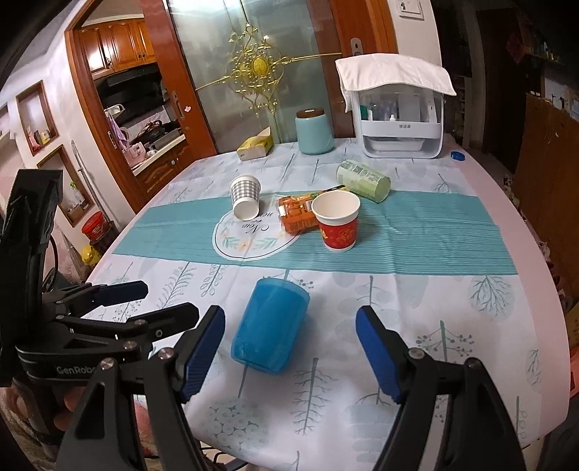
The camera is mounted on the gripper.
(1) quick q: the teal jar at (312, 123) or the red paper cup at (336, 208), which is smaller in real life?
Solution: the red paper cup
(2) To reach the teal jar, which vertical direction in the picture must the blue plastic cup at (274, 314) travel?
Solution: up
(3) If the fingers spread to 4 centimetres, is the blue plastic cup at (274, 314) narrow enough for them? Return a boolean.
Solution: false
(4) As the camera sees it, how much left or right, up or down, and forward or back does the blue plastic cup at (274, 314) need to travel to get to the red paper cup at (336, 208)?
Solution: right: 8.4 centimetres, up: 12.8 centimetres, forward: 8.1 centimetres
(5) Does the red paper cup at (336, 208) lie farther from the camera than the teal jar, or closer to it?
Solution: closer
